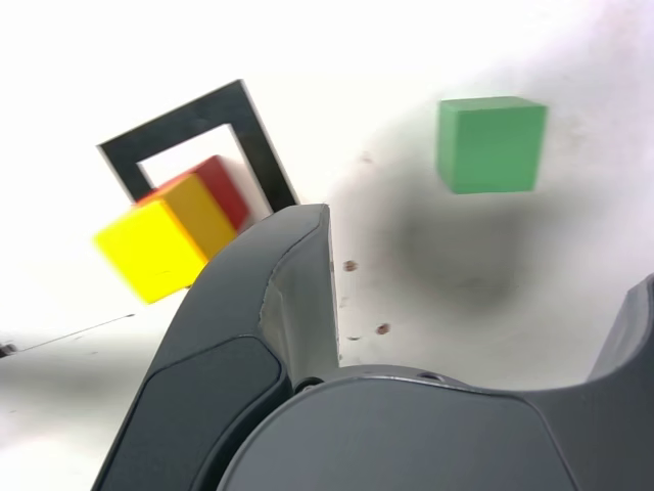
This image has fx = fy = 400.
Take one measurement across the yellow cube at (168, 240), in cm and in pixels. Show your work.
Physical size ≈ 5.5 cm
Edges: (123, 274), (217, 204)
Size in pixels = sqrt((217 - 123)^2 + (274 - 204)^2) = 117 px
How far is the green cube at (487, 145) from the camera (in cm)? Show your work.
Physical size ≈ 5.0 cm
Edges: (438, 145), (541, 145)
Size in pixels = 541 - 438 = 103 px
Depth = focal length * physical size / size in pixels = 400 * 5.0 / 103 = 19.4 cm
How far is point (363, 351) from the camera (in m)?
0.291
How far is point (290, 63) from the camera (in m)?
0.210
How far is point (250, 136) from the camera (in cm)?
22.7
